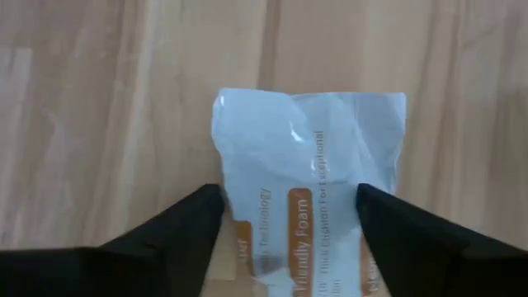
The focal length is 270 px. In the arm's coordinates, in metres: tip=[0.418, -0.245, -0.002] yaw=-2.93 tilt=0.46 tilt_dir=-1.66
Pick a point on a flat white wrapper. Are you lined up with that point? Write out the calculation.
Flat white wrapper: pixel (309, 190)
Spot straight below the gripper: (290, 197)
Offset right in the picture ≈ 0.004 m
Offset up in the picture ≈ 0.004 m
Picture right, in the arm's axes = (cos(yaw), sin(yaw)) = (cos(-2.93), sin(-2.93)) = (-0.978, -0.210)
Picture up, in the arm's axes = (-sin(yaw), cos(yaw)) = (0.210, -0.978)
Move = offset right × picture right + offset up × picture up = 0.004 × (-0.978, -0.210) + 0.004 × (0.210, -0.978) = (-0.003, -0.005) m
New position = tip + move = (0.418, -0.245) + (-0.003, -0.005) = (0.415, -0.250) m
Distance to move = √((-0.003)² + (-0.005)²) = 0.006 m
Lined up (within 0.02 m)? 0.006 < 0.02, so yes
